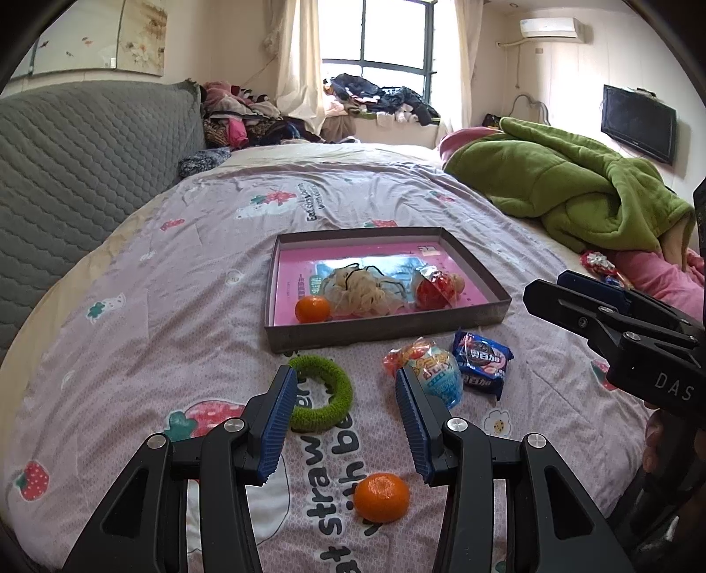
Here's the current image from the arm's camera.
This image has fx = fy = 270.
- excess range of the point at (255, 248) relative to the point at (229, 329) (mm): 139
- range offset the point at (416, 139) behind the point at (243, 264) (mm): 2155
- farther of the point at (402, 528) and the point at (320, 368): point at (320, 368)
